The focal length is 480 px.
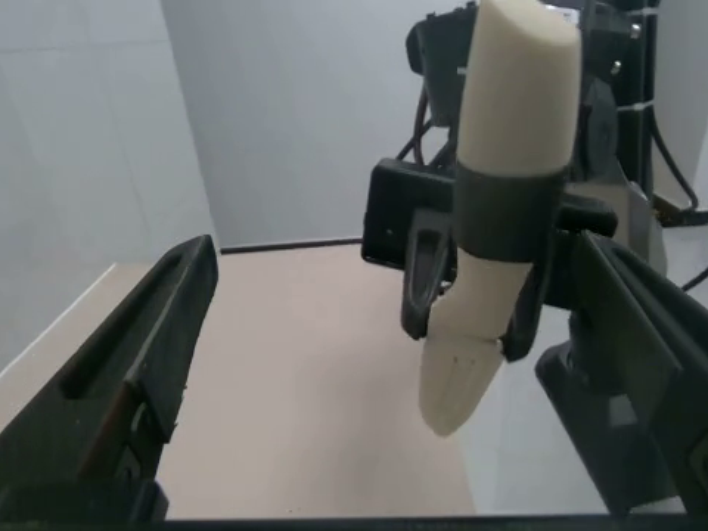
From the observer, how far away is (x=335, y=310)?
721 millimetres

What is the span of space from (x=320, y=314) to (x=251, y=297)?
0.429ft

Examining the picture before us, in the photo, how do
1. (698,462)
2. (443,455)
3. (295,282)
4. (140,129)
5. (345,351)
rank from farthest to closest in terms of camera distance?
(140,129), (295,282), (345,351), (443,455), (698,462)

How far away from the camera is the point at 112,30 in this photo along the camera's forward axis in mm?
969

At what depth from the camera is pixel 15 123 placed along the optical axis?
0.70 metres

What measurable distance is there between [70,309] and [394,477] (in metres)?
0.63

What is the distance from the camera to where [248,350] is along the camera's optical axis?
645 millimetres

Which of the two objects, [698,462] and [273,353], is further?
[273,353]

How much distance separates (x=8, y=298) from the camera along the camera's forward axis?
67.6 centimetres

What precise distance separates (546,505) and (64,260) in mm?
1338

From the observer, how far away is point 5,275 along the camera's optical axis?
0.67 meters

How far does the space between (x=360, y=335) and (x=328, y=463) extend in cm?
22.1

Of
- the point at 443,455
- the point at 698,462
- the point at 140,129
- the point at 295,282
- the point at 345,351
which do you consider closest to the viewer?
the point at 698,462

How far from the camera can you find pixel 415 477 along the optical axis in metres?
0.44

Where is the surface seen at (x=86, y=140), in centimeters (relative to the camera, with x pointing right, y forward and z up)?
(-48.7, 87.9, 22.6)

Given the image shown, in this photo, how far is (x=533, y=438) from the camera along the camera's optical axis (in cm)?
154.5

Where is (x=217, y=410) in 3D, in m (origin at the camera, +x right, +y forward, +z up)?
(-0.154, 0.543, -0.164)

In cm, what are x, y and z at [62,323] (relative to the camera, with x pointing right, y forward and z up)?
(-45.2, 74.7, -9.1)

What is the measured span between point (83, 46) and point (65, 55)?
2.66 inches

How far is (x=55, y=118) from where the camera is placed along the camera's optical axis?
0.79 metres

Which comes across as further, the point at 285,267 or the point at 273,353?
the point at 285,267

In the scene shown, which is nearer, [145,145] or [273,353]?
[273,353]

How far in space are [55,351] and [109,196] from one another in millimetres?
385
